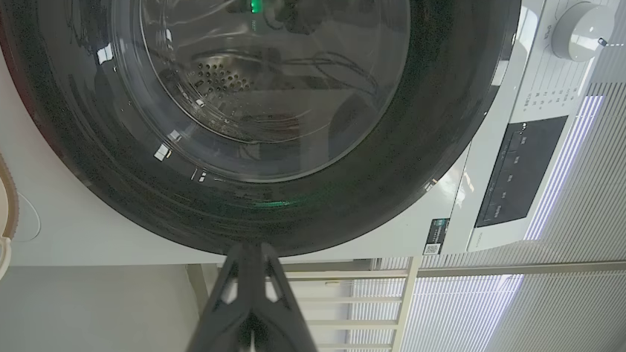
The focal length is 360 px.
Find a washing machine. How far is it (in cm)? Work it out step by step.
Location: (270, 77)
Endpoints: (21, 97), (585, 97)
Size in pixels = 585 - 21 = 564 px
Physical size: about 62.3 cm
Depth = focal length * physical size / size in pixels = 360 * 62.3 / 564 = 39.8 cm
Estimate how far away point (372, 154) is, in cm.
40.9
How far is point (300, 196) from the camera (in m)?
0.444
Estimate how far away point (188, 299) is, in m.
1.673
